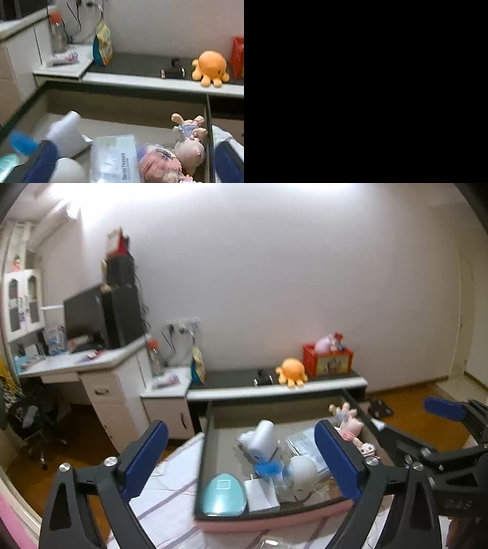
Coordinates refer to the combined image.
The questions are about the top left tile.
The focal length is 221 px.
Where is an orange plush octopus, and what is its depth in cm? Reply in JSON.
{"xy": [210, 68], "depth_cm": 98.3}
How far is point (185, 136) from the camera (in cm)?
25.9
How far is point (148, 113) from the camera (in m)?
0.342
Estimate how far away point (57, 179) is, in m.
0.191
